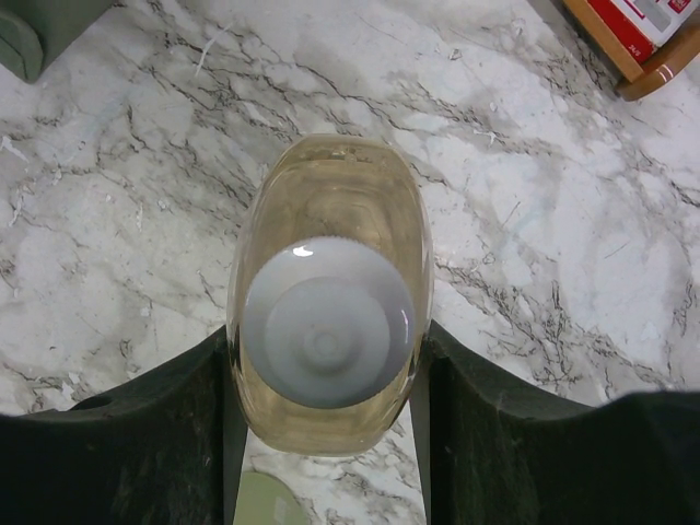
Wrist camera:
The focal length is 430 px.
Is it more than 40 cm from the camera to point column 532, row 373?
no
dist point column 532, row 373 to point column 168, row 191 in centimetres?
approx. 28.3 cm
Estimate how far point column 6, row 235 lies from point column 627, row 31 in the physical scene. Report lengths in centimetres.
approx. 41.4 cm
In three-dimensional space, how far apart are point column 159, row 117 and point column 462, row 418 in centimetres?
approx. 26.8 cm
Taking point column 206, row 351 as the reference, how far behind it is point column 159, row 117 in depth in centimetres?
approx. 16.6 cm
